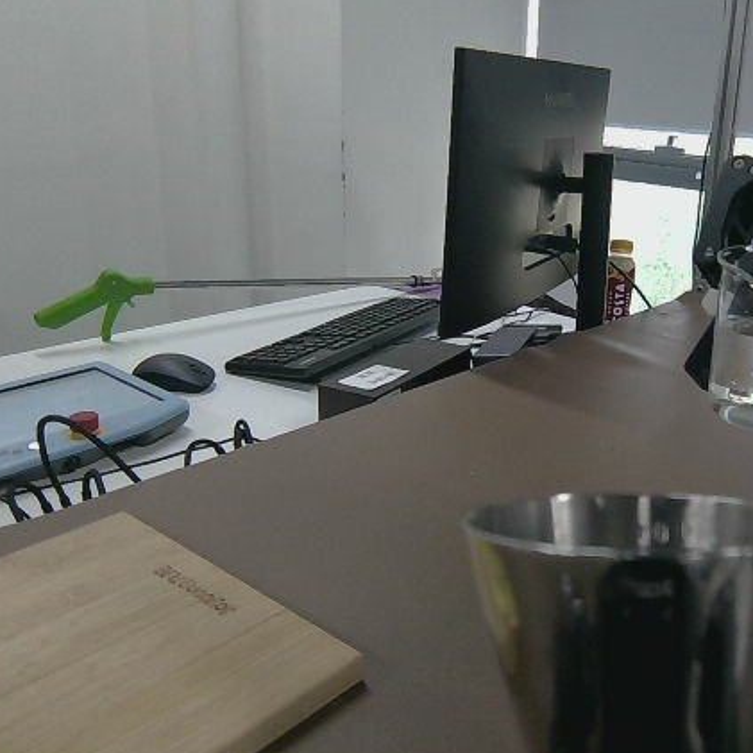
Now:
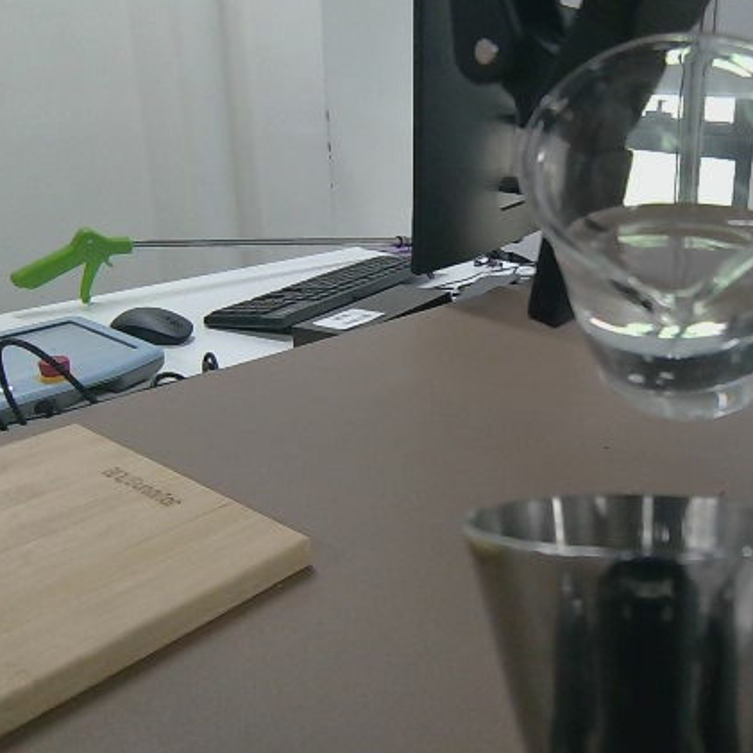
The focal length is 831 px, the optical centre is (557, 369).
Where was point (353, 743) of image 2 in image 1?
out of view
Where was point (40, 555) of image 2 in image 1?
[104, 669]
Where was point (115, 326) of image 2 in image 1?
[139, 373]
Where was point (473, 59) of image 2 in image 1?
moved
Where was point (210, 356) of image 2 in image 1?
[242, 423]
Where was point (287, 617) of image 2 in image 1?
[345, 741]
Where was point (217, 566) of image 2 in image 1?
[277, 686]
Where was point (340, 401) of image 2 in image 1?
[377, 484]
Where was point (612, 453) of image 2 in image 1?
hidden
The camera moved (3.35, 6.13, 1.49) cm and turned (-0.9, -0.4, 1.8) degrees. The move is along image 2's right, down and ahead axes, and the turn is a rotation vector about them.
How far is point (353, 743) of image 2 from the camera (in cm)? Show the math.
In image 1: out of view, so can't triangulate
Depth by eye ≈ 32.6 cm
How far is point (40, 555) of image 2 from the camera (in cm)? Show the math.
In image 1: (104, 669)
Lens distortion: small
Without the rotation = (104, 669) rotated by (0.9, 0.4, -1.8) degrees = (123, 667)
Parallax in y = 667 − 555 = 112 px
Pixels from centre = 667 − 369 = 298 px
Depth = (focal length × move down − pixels from centre × move ahead) / parallax = (831 × 6.13 − 298 × 1.49) / 112 = (5094.03 − 444.02) / 112 = 4650.01 / 112 = 41.5 cm
